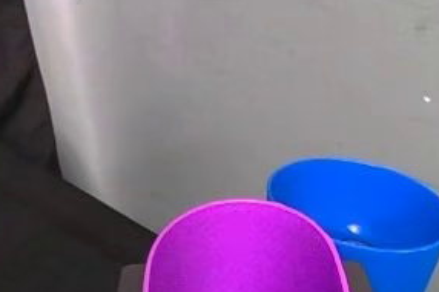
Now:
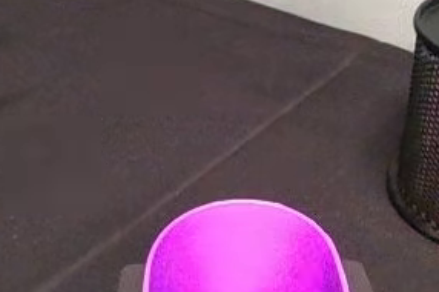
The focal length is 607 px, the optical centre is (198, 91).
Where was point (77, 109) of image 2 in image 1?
out of view
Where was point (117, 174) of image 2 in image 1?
out of view
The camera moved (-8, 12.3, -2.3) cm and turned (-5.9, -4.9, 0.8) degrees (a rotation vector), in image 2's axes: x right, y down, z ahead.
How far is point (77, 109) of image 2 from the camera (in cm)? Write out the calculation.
Match in image 1: out of view, so can't triangulate
Depth ≈ 40.5 cm
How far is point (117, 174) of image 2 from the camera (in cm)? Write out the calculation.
Match in image 1: out of view, so can't triangulate
Depth ≈ 34.5 cm
